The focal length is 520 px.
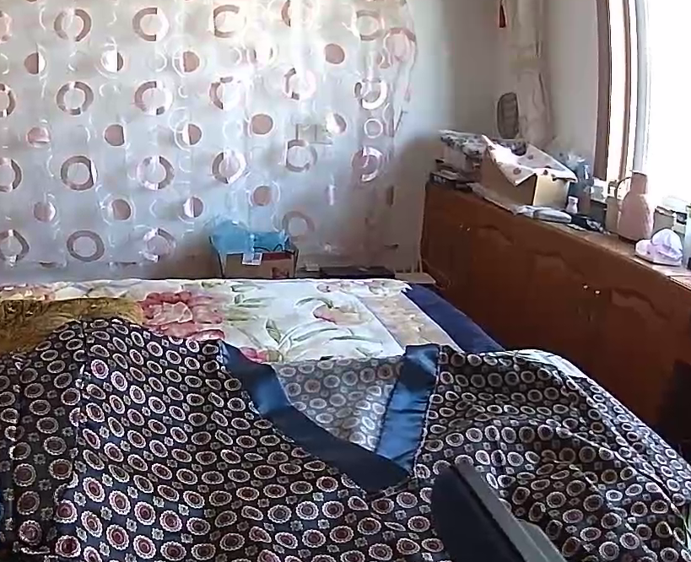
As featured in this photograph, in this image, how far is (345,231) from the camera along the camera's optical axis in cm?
231.4

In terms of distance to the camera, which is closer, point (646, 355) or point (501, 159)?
point (646, 355)

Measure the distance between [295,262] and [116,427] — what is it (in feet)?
5.795

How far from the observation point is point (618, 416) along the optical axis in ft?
1.581

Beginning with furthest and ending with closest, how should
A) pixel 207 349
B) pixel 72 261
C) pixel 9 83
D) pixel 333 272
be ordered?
pixel 333 272
pixel 72 261
pixel 9 83
pixel 207 349

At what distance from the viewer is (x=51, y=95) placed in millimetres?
1708

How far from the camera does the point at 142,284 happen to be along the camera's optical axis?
141.9cm

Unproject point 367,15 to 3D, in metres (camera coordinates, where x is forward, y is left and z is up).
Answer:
(2.069, -0.153, 1.142)

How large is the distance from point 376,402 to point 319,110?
6.066 ft

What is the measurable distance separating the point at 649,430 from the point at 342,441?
1.081 ft

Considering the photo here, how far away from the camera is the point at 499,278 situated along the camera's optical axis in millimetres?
1989

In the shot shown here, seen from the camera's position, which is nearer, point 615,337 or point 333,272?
point 615,337

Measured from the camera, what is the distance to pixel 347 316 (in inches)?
54.16

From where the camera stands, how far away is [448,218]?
7.472ft

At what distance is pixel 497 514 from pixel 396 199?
2324mm

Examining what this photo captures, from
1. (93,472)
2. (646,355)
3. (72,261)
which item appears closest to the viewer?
(93,472)

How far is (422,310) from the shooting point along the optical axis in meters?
1.488

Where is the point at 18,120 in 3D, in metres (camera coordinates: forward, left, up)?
(1.683, 1.226, 0.668)

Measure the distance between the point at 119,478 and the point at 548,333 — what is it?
66.30 inches

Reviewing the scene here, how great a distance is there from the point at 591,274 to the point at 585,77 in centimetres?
90.9

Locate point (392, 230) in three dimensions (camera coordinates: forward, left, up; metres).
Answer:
(2.398, -0.221, 0.229)

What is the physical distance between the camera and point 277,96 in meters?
2.045

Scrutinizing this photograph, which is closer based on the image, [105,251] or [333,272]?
[105,251]
